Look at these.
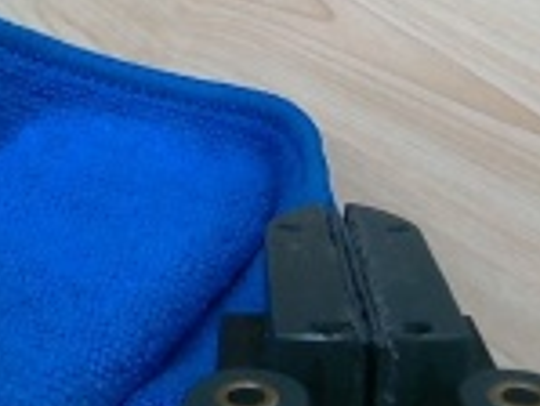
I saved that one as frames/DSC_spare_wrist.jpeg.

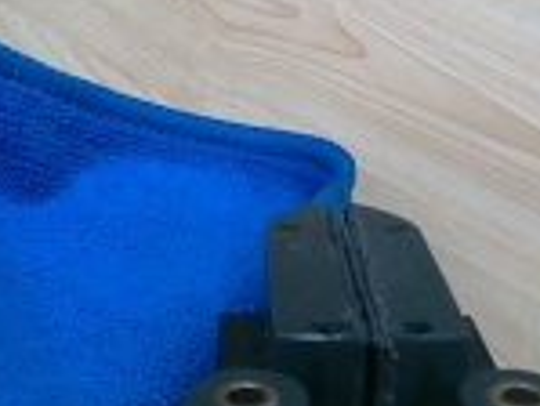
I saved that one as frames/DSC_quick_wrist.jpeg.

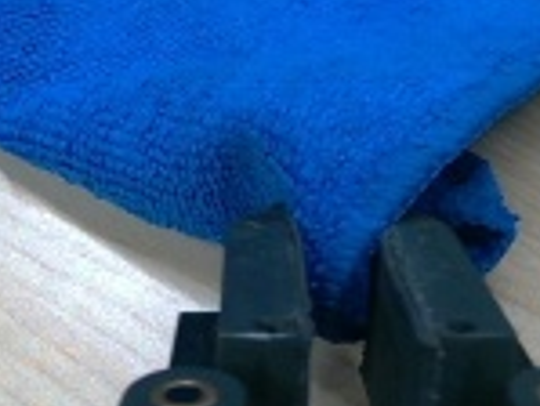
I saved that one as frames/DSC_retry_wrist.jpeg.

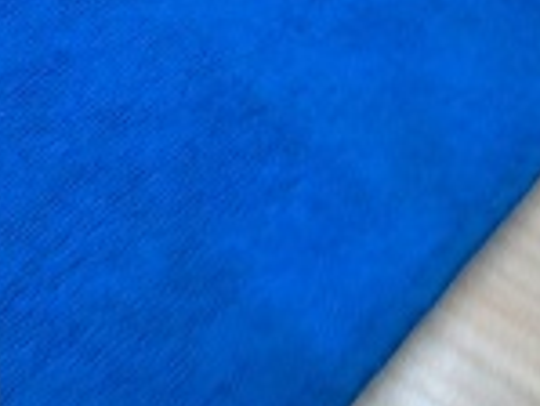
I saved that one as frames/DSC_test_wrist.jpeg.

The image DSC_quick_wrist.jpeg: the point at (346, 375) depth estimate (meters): 0.08
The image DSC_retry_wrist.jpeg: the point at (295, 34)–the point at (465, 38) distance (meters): 0.03
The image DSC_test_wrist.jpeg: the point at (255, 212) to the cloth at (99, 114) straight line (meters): 0.04
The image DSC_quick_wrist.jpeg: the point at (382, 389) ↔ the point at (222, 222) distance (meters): 0.09
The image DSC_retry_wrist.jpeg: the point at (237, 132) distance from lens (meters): 0.11
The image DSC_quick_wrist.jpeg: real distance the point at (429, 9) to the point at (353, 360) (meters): 0.18
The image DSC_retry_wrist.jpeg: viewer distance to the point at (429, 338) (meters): 0.07
